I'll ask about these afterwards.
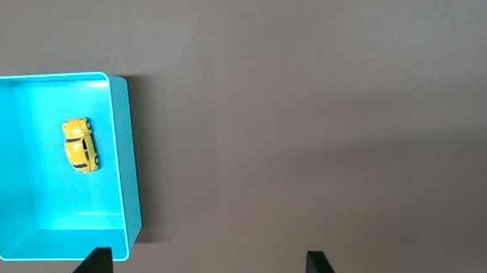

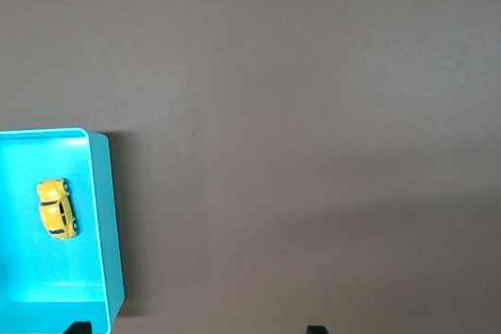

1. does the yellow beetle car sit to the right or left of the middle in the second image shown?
left
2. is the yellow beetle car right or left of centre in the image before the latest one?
left
